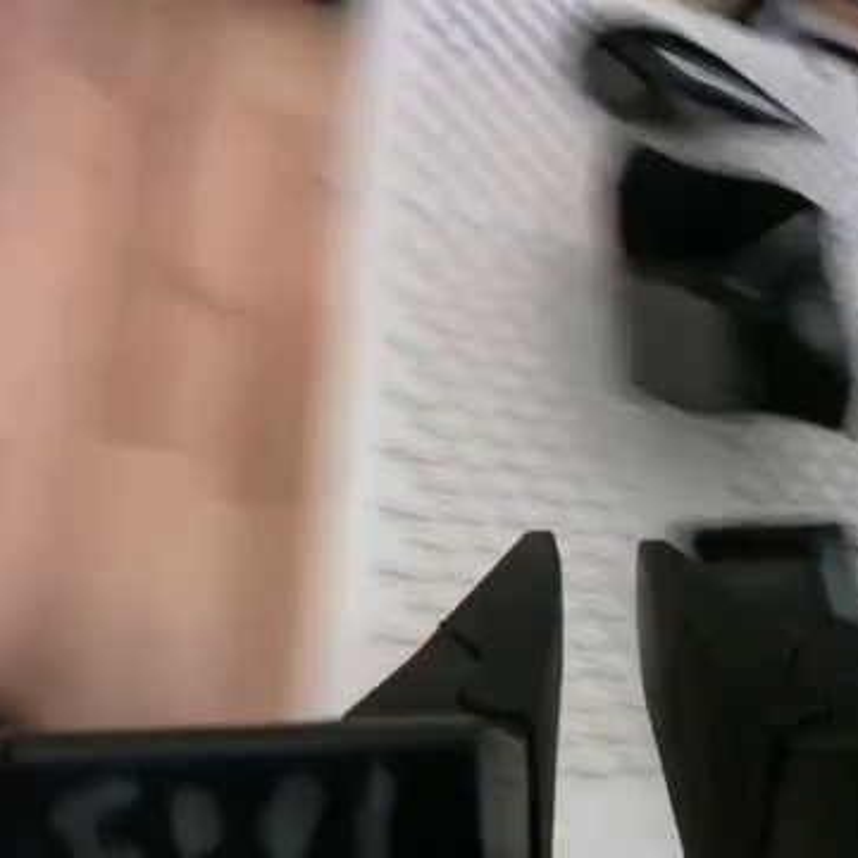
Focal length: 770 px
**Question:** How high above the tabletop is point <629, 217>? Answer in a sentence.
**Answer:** Point <629, 217> is 2.1 centimeters above the tabletop.

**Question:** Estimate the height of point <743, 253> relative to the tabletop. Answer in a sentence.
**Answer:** Relative to the tabletop, the height of point <743, 253> is 1.8 centimeters.

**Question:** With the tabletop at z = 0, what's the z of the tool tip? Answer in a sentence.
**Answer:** The tool tip's height over the tabletop is 9.6 centimeters.

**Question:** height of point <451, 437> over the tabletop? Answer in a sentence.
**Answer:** Measured up from the tabletop, point <451, 437> is at 0.0 centimeters.

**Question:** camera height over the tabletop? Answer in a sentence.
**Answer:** The camera is 19.2 centimeters above the tabletop.

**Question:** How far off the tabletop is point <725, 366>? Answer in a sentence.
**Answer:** Point <725, 366> is 1.7 centimeters above the tabletop.

